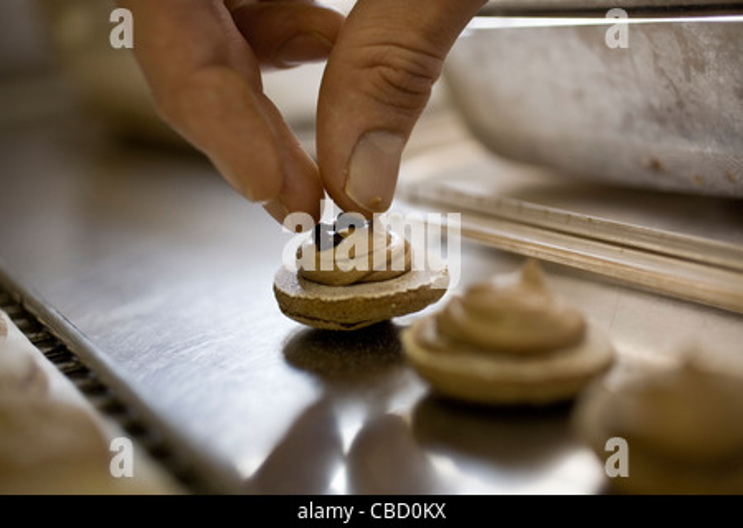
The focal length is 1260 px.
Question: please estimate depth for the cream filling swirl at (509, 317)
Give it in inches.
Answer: That's 9 in.

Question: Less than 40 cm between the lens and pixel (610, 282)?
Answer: yes

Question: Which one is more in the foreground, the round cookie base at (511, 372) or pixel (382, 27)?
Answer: It's the round cookie base at (511, 372).

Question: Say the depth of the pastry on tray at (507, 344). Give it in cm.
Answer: Close to 22 cm.

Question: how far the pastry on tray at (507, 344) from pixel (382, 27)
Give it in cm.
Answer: Straight line: 8 cm.

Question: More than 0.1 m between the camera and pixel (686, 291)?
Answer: yes

